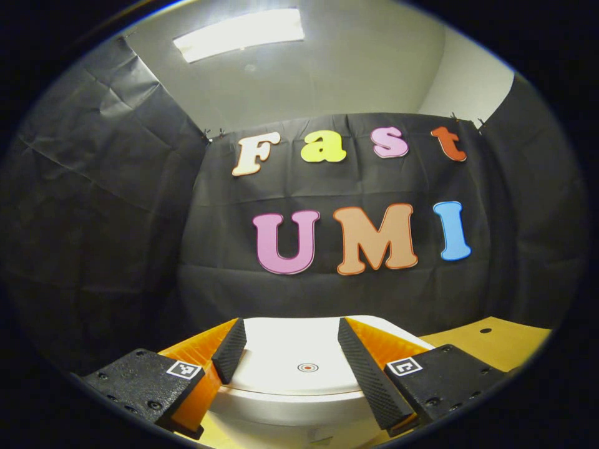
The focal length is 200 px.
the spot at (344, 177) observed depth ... 85.2 centimeters
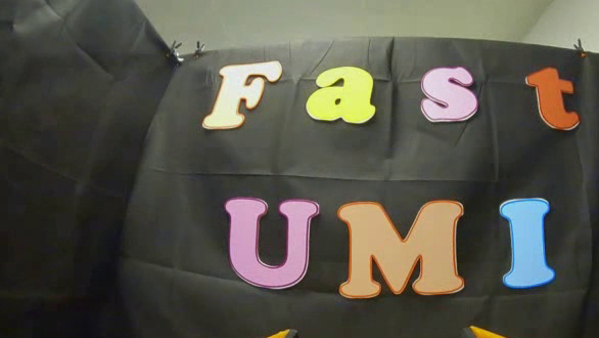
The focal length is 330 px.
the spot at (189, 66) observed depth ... 123.2 centimeters
